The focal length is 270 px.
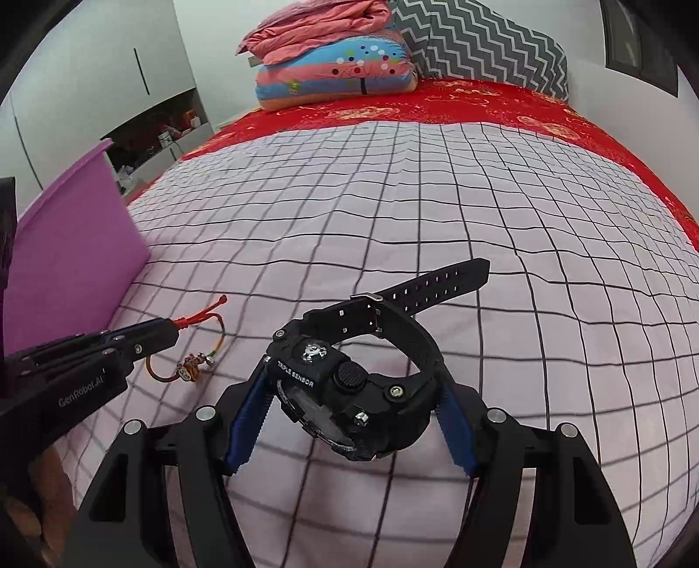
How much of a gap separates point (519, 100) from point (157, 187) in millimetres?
1410

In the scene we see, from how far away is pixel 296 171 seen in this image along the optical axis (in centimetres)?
38.5

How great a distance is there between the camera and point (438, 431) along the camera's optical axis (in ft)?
0.44

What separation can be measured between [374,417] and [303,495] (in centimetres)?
9.3

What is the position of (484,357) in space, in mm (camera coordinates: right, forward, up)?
(86, 156, -39)

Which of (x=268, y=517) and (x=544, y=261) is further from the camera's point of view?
(x=544, y=261)

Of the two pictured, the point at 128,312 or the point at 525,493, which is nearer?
the point at 525,493

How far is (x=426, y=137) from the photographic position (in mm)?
421

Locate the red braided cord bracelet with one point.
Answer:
[192, 345]

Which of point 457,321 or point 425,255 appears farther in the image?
point 425,255

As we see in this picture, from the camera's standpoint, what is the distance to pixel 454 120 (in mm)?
514

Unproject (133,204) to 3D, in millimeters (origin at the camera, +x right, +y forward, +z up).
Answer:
(-591, 518, 253)

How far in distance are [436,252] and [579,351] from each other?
148 mm

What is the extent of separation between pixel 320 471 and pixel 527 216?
30.8 cm

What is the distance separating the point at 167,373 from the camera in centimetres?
18.6

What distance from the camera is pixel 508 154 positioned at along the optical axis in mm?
356

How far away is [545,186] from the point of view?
11.15 inches

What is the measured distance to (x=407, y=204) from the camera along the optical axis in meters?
0.28
